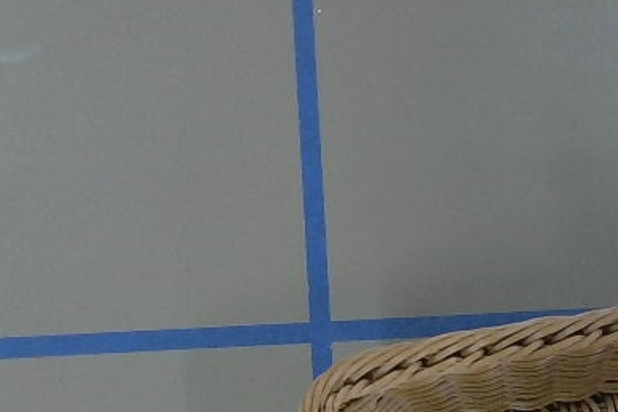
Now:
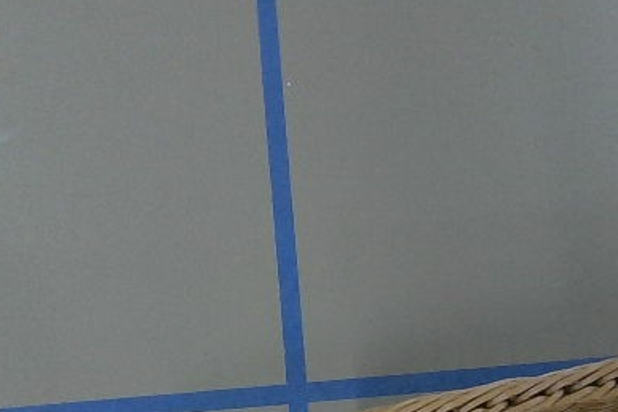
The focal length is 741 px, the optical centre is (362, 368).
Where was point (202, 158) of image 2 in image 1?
[227, 86]
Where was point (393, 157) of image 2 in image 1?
[426, 91]
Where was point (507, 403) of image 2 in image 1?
[542, 341]
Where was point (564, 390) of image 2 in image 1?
[602, 330]
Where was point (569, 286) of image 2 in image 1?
[603, 232]
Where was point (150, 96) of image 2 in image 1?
[176, 18]
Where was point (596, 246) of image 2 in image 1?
out of view
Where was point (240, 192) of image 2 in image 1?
[266, 122]
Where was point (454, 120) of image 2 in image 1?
[490, 56]
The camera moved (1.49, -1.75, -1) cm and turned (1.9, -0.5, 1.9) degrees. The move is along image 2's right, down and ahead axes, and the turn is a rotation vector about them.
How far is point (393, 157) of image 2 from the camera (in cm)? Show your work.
Match in image 1: (426, 91)
Lens distortion: small
Corrected for the turn = (426, 91) rotated by (-1.9, 0.5, -1.9) degrees = (423, 116)
Disparity in y = 116 - 157 = -41 px
Pixels from centre = 116 - 368 = -252 px
Depth = (focal length * move down - pixels from centre * move ahead) / disparity = (741 * (-1.75) - (-252) * (-1)) / (-41) = (-1296.75 - 252) / (-41) = -1548.75 / (-41) = 37.8 cm
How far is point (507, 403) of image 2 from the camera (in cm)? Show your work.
Match in image 1: (542, 341)
Lens distortion: small
Corrected for the turn = (542, 341) rotated by (-1.9, 0.5, -1.9) degrees = (548, 359)
Disparity in y = 359 - 403 = -44 px
Pixels from centre = 359 - 368 = -9 px
Depth = (focal length * move down - pixels from centre * move ahead) / disparity = (741 * (-1.75) - (-9) * (-1)) / (-44) = (-1296.75 - 9) / (-44) = -1305.75 / (-44) = 29.7 cm
